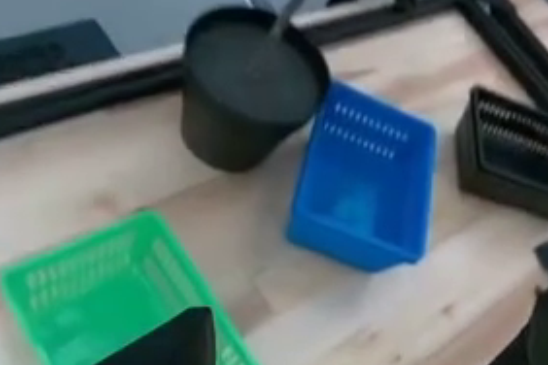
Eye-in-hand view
the dark pot seen at (255, 76) ↔ the blue basket seen at (368, 169) distance ... 0.166 m
the dark pot est. width ... 0.117 m
depth of the back green basket seen at (103, 288) ... 0.456 m
